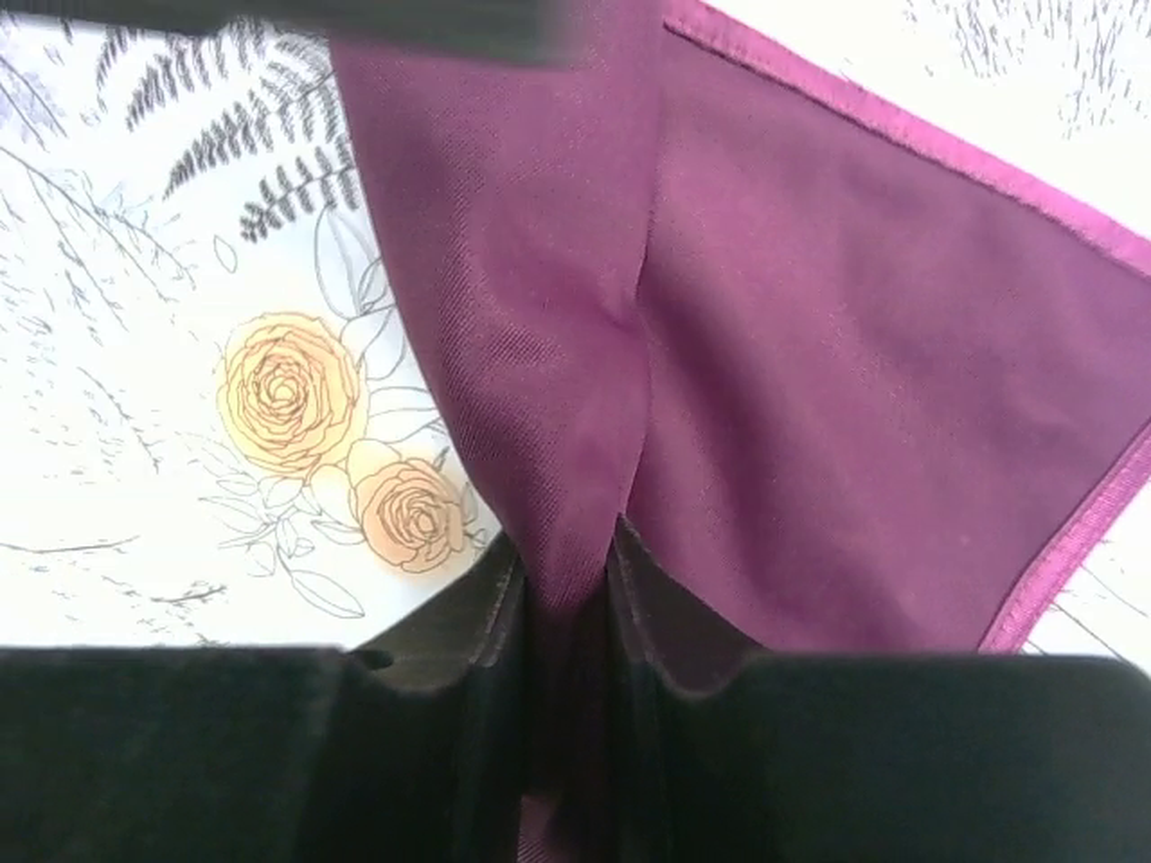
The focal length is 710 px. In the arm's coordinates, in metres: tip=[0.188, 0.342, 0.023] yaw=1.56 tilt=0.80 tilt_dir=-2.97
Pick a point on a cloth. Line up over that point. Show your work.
Cloth: pixel (781, 328)
Where the gripper would land: (577, 521)
Error right in the picture ≈ 0.043 m
Error up in the picture ≈ 0.041 m
Picture right, in the arm's axes = (cos(yaw), sin(yaw)) = (cos(1.56), sin(1.56)) = (0.011, 1.000)
Picture up, in the arm's axes = (-sin(yaw), cos(yaw)) = (-1.000, 0.011)
Move = error right × picture right + error up × picture up = 0.043 × (0.011, 1.000) + 0.041 × (-1.000, 0.011) = (-0.041, 0.043) m
Goal = tip + move = (0.188, 0.342) + (-0.041, 0.043) = (0.147, 0.385) m
Distance to move = √((-0.041)² + 0.043²) = 0.059 m
Already lined up (within 0.02 m)? 0.059 ≥ 0.02, so no
